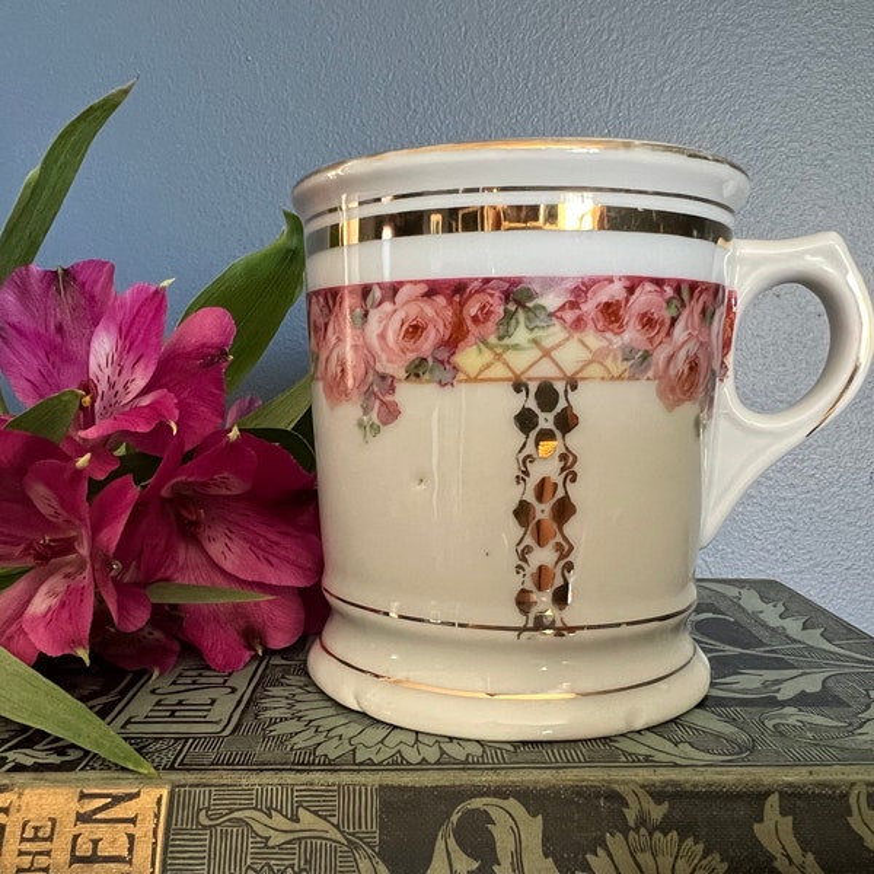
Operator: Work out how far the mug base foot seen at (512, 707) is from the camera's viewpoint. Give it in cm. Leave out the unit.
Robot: 27.2
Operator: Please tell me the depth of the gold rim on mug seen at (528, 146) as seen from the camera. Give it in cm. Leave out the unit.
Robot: 25.8
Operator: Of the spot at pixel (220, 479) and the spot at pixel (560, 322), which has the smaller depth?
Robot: spot at pixel (560, 322)
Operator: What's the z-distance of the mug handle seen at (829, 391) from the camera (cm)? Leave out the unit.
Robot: 29.5
